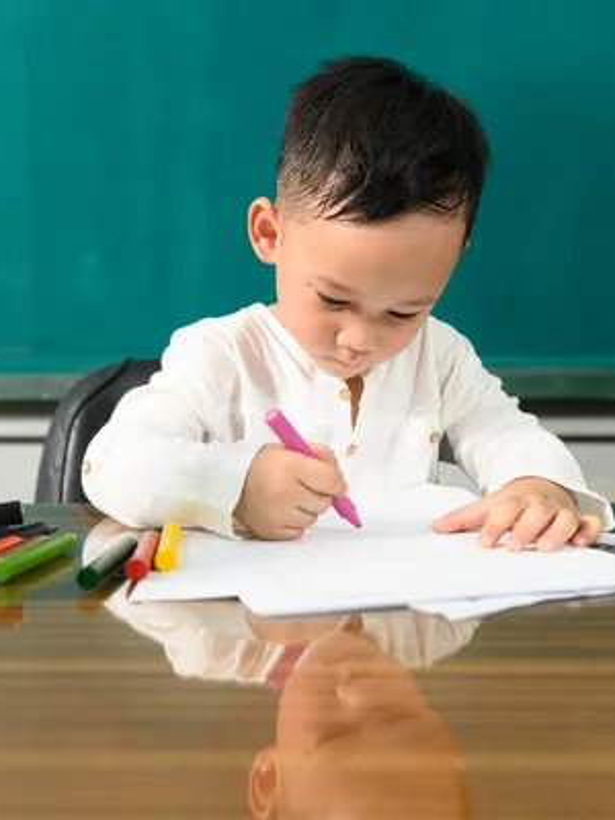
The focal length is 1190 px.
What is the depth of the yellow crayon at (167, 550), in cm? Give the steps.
Opposite edges: (172, 521), (163, 572)
Real span ≈ 3.3 cm
Span in the image = √((172 - 163)² + (572 - 521)²) = 52 px
Distance = focal length · real span / span in the image = 1190 · 3.3 / 52 = 75.5 cm
